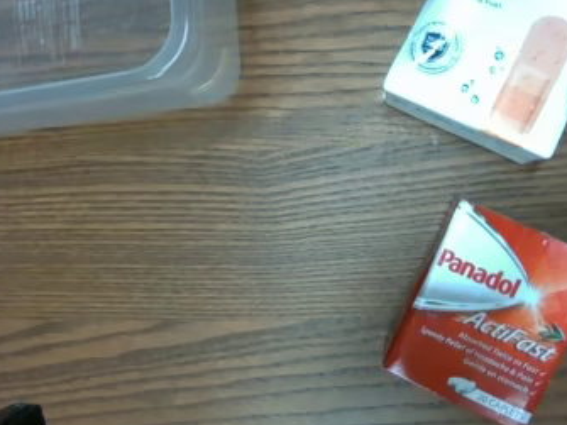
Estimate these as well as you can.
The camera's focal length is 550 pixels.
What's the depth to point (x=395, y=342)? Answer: Roughly 25.2 cm
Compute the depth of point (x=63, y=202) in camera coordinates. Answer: Roughly 32.2 cm
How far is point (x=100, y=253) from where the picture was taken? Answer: Roughly 31.7 cm
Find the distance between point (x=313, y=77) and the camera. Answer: Roughly 28.7 cm
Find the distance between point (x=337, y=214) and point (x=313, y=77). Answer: Roughly 7.2 cm
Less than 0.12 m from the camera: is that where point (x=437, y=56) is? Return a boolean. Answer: False
